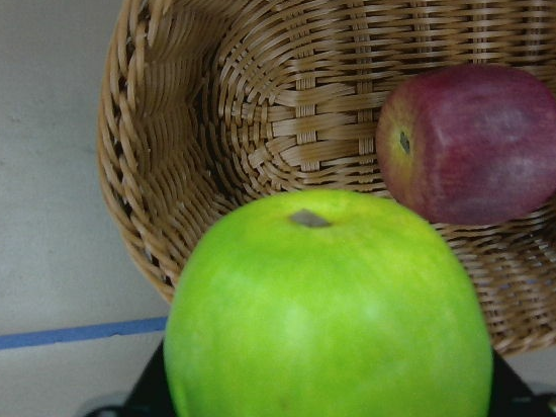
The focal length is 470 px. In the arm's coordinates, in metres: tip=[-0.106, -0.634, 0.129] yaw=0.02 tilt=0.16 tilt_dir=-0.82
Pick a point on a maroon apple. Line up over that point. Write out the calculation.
Maroon apple: pixel (472, 136)
Going straight down, the gripper lands at: (280, 225)
Offset right in the image ≈ 0.074 m
Offset up in the image ≈ 0.062 m
Image right, in the arm's axes = (cos(yaw), sin(yaw)) = (cos(0.02), sin(0.02)) = (1.000, 0.020)
Image up, in the arm's axes = (-sin(yaw), cos(yaw)) = (-0.020, 1.000)
Move = offset right × image right + offset up × image up = 0.074 × (1.000, 0.020) + 0.062 × (-0.020, 1.000) = (0.073, 0.063) m
Target = tip + move = (-0.106, -0.634) + (0.073, 0.063) = (-0.033, -0.571) m
Length of the move = √(0.073² + 0.063²) = 0.096 m
Lined up before the move (within 0.02 m)? 0.096 ≥ 0.02, so no
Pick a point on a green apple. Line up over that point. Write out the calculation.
Green apple: pixel (323, 303)
Going straight down, the gripper lands at: (280, 225)
Offset right in the image ≈ -0.002 m
Offset up in the image ≈ 0.030 m (measured in the arm's xy plane; from this camera angle, the point appears below the landing spot)
Image right, in the arm's axes = (cos(yaw), sin(yaw)) = (cos(0.02), sin(0.02)) = (1.000, 0.020)
Image up, in the arm's axes = (-sin(yaw), cos(yaw)) = (-0.020, 1.000)
Move = offset right × image right + offset up × image up = -0.002 × (1.000, 0.020) + 0.030 × (-0.020, 1.000) = (-0.003, 0.030) m
Target = tip + move = (-0.106, -0.634) + (-0.003, 0.030) = (-0.109, -0.604) m
Length of the move = √((-0.003)² + 0.030²) = 0.030 m
Lined up before the move (within 0.02 m)? 0.030 ≥ 0.02, so no
